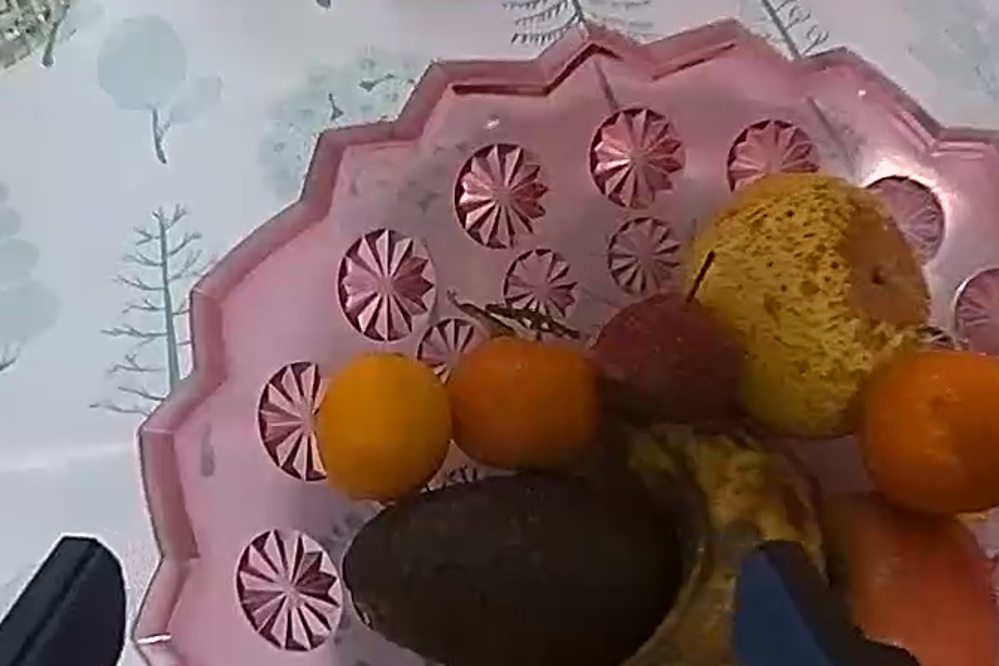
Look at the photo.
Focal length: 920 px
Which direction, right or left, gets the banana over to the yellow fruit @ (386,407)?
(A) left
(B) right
(A)
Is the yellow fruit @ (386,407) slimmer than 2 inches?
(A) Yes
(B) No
(A)
